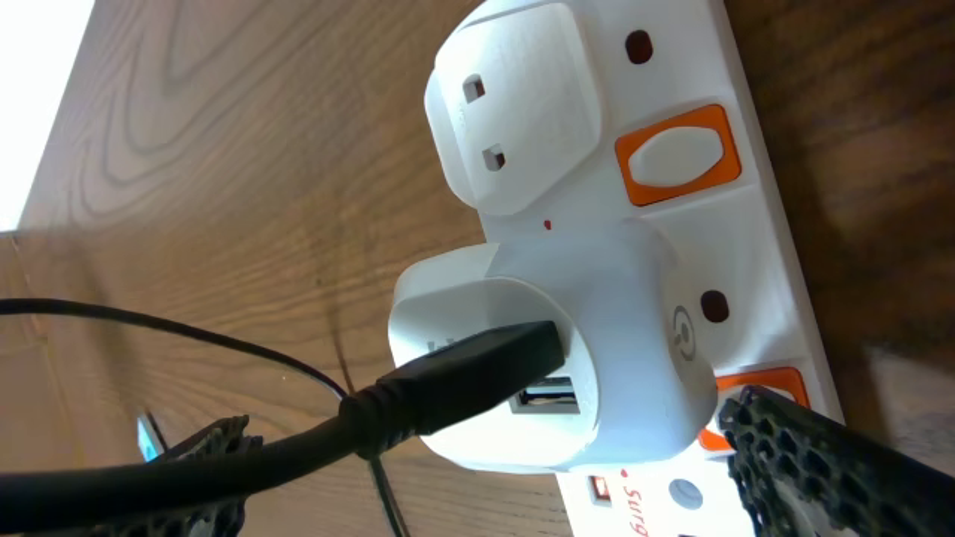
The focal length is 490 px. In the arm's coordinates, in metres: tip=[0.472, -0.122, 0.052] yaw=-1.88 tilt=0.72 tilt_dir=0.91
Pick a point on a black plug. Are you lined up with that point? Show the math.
Black plug: pixel (463, 379)
Where the gripper would land if lowered straight down: (485, 435)
Error right in the image ≈ 0.015 m (as if seen from straight overhead; perspective puts the point's pixel left of the landing spot)
Error up in the image ≈ 0.025 m
Image right, in the arm's axes = (cos(yaw), sin(yaw)) = (cos(-1.88), sin(-1.88)) = (-0.304, -0.953)
Image up, in the arm's axes = (-sin(yaw), cos(yaw)) = (0.953, -0.304)
Move = error right × image right + error up × image up = 0.015 × (-0.304, -0.953) + 0.025 × (0.953, -0.304) = (0.019, -0.022) m
New position = tip + move = (0.472, -0.122) + (0.019, -0.022) = (0.491, -0.144) m
Distance to move = √(0.019² + (-0.022)²) = 0.029 m
Lined up (within 0.02 m)? 0.029 ≥ 0.02, so no
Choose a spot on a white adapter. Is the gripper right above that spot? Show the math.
White adapter: pixel (594, 281)
Where the gripper would land if lowered straight down: (485, 435)
Error right in the image ≈ 0.020 m
Error up in the image ≈ 0.035 m
Image right, in the arm's axes = (cos(yaw), sin(yaw)) = (cos(-1.88), sin(-1.88)) = (-0.304, -0.953)
Image up, in the arm's axes = (-sin(yaw), cos(yaw)) = (0.953, -0.304)
Move = error right × image right + error up × image up = 0.020 × (-0.304, -0.953) + 0.035 × (0.953, -0.304) = (0.027, -0.030) m
New position = tip + move = (0.472, -0.122) + (0.027, -0.030) = (0.499, -0.152) m
Distance to move = √(0.027² + (-0.030)²) = 0.040 m
Lined up (within 0.02 m)? 0.040 ≥ 0.02, so no
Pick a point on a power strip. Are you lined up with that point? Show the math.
Power strip: pixel (588, 102)
Where the gripper would land if lowered straight down: (485, 435)
Error right in the image ≈ 0.005 m
Error up in the image ≈ 0.067 m
Image right, in the arm's axes = (cos(yaw), sin(yaw)) = (cos(-1.88), sin(-1.88)) = (-0.304, -0.953)
Image up, in the arm's axes = (-sin(yaw), cos(yaw)) = (0.953, -0.304)
Move = error right × image right + error up × image up = 0.005 × (-0.304, -0.953) + 0.067 × (0.953, -0.304) = (0.062, -0.025) m
New position = tip + move = (0.472, -0.122) + (0.062, -0.025) = (0.534, -0.147) m
Distance to move = √(0.062² + (-0.025)²) = 0.067 m
Lined up (within 0.02 m)? 0.067 ≥ 0.02, so no
